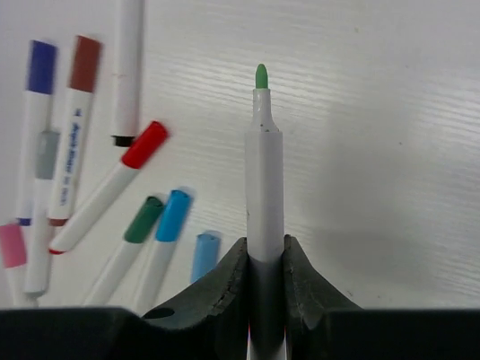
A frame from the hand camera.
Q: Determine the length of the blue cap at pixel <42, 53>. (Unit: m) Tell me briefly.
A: That's around 0.030 m.
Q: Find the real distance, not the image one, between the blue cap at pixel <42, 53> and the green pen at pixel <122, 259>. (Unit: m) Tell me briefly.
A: They're about 0.133 m apart.
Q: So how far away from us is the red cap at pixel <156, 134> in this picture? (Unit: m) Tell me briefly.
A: The camera is 0.197 m from the red cap at pixel <156, 134>.
